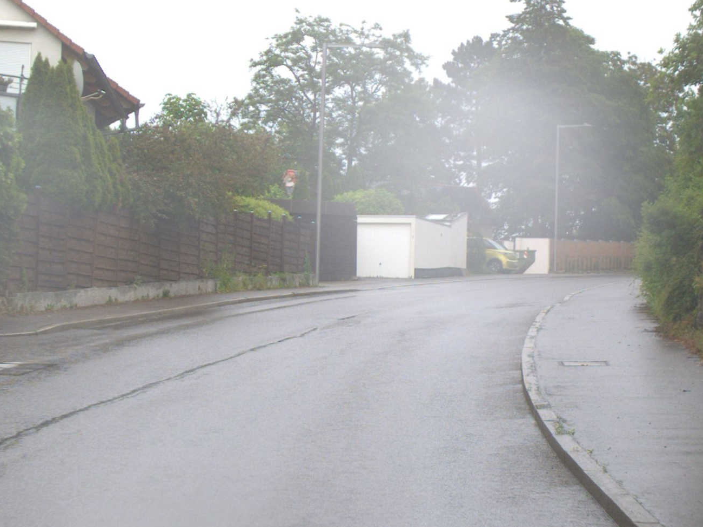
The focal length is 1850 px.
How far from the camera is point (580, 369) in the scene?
21.8 m

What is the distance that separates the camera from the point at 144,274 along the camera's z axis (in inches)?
1614

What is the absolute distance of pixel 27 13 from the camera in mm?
40728

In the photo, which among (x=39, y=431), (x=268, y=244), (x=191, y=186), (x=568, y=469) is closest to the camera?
(x=568, y=469)

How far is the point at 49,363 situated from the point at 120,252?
16674 millimetres

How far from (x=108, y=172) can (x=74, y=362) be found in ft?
47.3

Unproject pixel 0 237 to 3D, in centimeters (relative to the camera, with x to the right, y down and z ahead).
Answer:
(-579, -43, 3034)

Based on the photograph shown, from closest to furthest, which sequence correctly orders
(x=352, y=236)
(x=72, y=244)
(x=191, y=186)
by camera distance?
(x=72, y=244) < (x=191, y=186) < (x=352, y=236)

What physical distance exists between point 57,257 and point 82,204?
204 centimetres

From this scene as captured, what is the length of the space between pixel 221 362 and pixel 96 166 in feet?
44.8

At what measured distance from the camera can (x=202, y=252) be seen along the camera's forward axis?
4634cm

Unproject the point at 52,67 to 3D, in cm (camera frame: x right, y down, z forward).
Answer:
(-663, -432, 4088)

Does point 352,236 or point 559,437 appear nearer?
point 559,437

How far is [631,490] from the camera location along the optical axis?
11202mm

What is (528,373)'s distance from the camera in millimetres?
22275

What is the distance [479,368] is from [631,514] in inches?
502

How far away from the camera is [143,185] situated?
132 feet

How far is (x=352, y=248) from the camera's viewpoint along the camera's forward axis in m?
70.0

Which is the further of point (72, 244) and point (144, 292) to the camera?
point (144, 292)

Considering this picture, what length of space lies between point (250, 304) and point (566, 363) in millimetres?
20979

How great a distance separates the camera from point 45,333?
93.3 feet

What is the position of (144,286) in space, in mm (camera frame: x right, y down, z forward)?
(-4518, 499, 40268)

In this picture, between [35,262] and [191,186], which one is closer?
[35,262]
